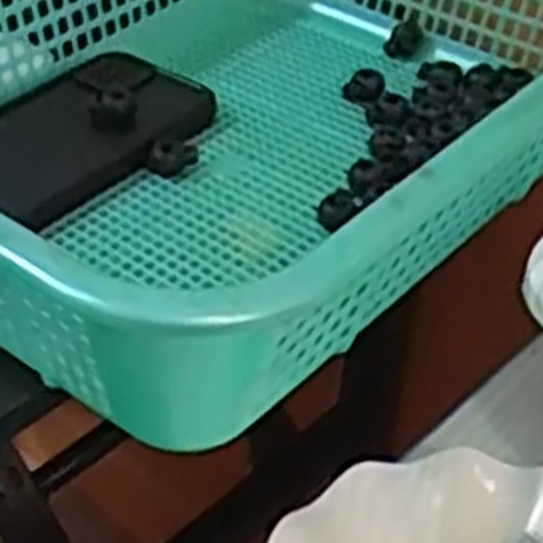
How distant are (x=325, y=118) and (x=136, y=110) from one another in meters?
0.099

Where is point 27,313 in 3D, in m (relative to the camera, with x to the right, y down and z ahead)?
(-0.086, 0.015, 0.399)

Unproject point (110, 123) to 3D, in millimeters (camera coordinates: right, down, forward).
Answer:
(-79, -72, 563)

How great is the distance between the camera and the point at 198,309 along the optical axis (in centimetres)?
33.8

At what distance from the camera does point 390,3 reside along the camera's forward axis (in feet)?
2.233

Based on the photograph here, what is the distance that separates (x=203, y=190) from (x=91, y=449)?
0.566ft

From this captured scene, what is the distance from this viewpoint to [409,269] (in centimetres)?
46.6

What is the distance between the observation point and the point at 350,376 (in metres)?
0.739

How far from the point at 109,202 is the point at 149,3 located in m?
0.174

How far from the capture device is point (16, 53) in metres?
0.591

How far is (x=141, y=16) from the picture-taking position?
651 millimetres

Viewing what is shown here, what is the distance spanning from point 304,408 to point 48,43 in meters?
0.280

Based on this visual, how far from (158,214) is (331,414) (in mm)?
260

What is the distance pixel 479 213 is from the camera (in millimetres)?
505

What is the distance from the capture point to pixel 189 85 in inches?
23.55

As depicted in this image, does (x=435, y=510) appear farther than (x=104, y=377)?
Yes

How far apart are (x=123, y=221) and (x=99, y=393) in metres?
0.125

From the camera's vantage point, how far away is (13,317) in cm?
40.9

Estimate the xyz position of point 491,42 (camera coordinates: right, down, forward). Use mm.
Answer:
(120, -125, 655)
